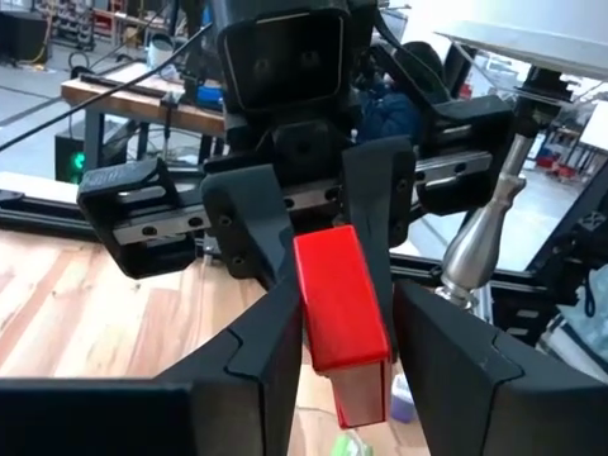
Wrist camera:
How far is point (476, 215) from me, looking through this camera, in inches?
I'd estimate 18.7 inches.
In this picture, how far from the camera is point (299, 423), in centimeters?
39.3 centimeters.
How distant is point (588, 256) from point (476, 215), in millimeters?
Roughly 419 millimeters.
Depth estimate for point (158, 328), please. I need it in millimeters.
About 464 millimeters from the camera.
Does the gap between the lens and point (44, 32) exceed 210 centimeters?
Yes
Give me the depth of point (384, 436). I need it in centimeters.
Roughly 40.4 centimeters from the viewpoint.
